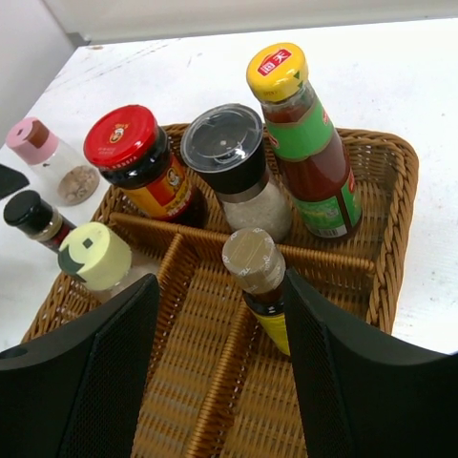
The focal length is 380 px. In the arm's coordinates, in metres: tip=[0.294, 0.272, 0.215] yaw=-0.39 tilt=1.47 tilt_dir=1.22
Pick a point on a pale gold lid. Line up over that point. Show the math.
Pale gold lid: at (253, 260)
Going straight down, the gripper lands at: (304, 384)
Error right in the picture ≈ 0.004 m
Error up in the picture ≈ 0.027 m
Picture right, in the arm's axes = (cos(yaw), sin(yaw)) = (cos(-0.39), sin(-0.39)) = (0.925, -0.380)
Picture up, in the arm's axes = (-sin(yaw), cos(yaw)) = (0.380, 0.925)
Move = error right × picture right + error up × picture up = 0.004 × (0.925, -0.380) + 0.027 × (0.380, 0.925) = (0.014, 0.023) m
Target = tip + move = (0.294, 0.272) + (0.014, 0.023) = (0.308, 0.295) m
Length of the move = √(0.014² + 0.023²) = 0.027 m
Lined up before the move (within 0.02 m)? 0.027 ≥ 0.02, so no
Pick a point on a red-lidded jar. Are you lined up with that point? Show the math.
Red-lidded jar: at (126, 143)
Going straight down, the gripper lands at: (304, 384)
Error right in the picture ≈ -0.098 m
Error up in the picture ≈ 0.157 m
Picture right, in the arm's axes = (cos(yaw), sin(yaw)) = (cos(-0.39), sin(-0.39)) = (0.925, -0.380)
Picture up, in the arm's axes = (-sin(yaw), cos(yaw)) = (0.380, 0.925)
Move = error right × picture right + error up × picture up = -0.098 × (0.925, -0.380) + 0.157 × (0.380, 0.925) = (-0.031, 0.182) m
Target = tip + move = (0.294, 0.272) + (-0.031, 0.182) = (0.263, 0.454) m
Length of the move = √((-0.031)² + 0.182²) = 0.185 m
Lined up (within 0.02 m)? 0.185 ≥ 0.02, so no
